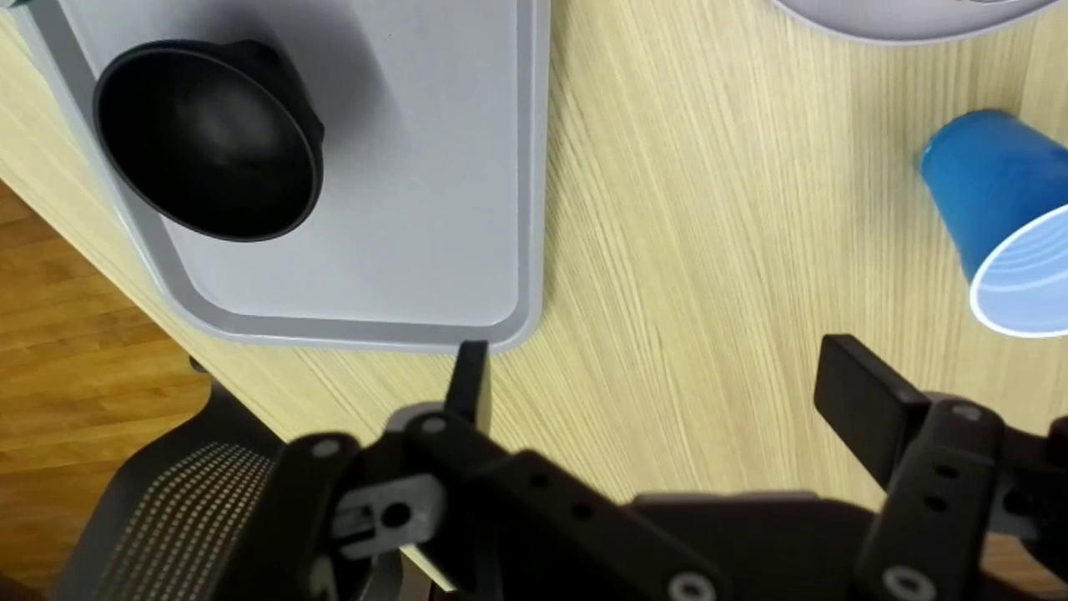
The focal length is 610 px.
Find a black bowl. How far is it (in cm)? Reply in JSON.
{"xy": [208, 143], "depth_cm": 38.5}
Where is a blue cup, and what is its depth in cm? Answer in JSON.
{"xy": [992, 183], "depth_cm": 32.1}
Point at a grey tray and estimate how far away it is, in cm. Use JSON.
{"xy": [416, 331], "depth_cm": 50.8}
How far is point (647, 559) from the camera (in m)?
0.073
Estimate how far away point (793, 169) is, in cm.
40.1
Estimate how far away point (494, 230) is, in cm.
44.3
